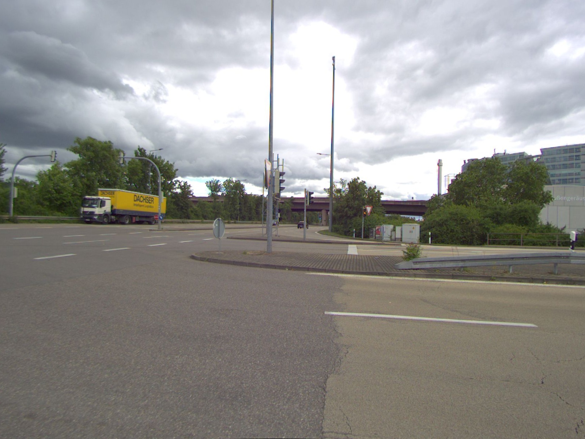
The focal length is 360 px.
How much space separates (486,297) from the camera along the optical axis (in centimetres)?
697

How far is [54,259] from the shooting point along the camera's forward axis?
9.70 metres

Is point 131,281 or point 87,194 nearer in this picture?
point 131,281

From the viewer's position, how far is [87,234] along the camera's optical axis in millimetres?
18585

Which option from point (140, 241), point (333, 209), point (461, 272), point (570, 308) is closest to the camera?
point (570, 308)

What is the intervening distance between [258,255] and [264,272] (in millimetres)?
2859

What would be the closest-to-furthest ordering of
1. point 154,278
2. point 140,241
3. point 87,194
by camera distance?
point 154,278
point 140,241
point 87,194

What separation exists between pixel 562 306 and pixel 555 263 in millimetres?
6407

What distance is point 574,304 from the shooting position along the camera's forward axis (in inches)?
268

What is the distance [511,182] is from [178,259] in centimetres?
6040

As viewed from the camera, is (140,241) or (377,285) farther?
(140,241)

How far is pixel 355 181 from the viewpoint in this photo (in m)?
43.6

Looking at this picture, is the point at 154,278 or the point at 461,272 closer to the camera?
the point at 154,278

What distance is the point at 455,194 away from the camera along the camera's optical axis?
2502 inches

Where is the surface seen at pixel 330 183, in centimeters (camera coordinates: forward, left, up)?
(5307, -547, 502)

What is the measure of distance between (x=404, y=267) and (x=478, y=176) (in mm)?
61168

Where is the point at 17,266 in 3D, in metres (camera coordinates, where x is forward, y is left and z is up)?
(8.34, 6.59, -1.09)

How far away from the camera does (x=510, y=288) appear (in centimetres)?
807

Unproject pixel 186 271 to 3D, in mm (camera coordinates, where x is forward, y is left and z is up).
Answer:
(8744, 2618, -1224)

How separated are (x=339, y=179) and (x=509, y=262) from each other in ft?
135

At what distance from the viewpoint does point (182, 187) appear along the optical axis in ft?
218

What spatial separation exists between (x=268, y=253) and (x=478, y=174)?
5936 centimetres

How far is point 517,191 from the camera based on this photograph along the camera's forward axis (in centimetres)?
6270
